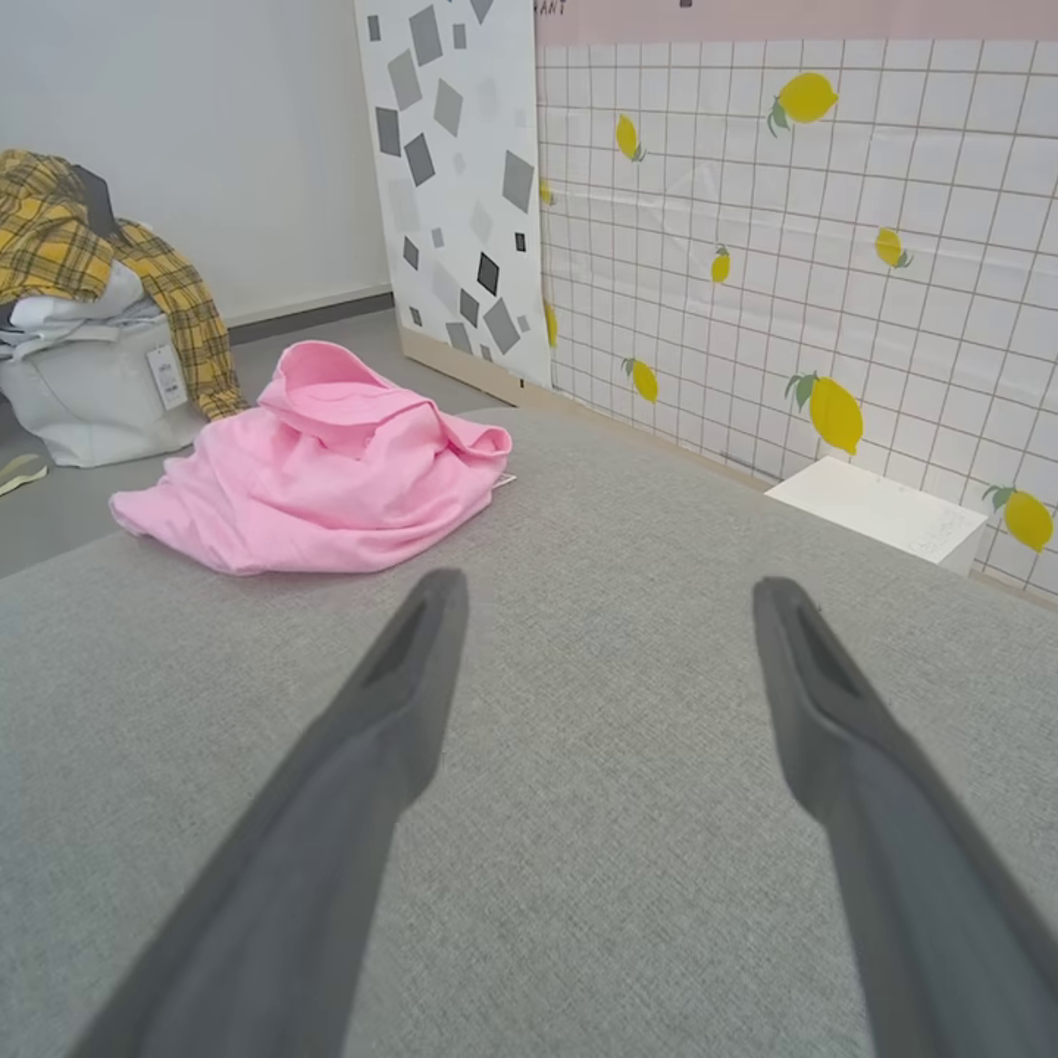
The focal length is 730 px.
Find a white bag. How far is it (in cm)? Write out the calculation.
Pixel: (96, 394)
Opposite edges: (20, 420), (183, 381)
Size in pixels = sqrt((183 - 20)**2 + (420 - 381)**2) = 168 px
Physical size ~ 28.9 cm
Depth = focal length * physical size / size in pixels = 730 * 28.9 / 168 = 125.6 cm
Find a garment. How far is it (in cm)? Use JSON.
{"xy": [331, 479], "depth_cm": 38.5}
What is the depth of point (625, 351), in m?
1.169
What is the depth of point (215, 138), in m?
1.623
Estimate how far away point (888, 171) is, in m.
0.778
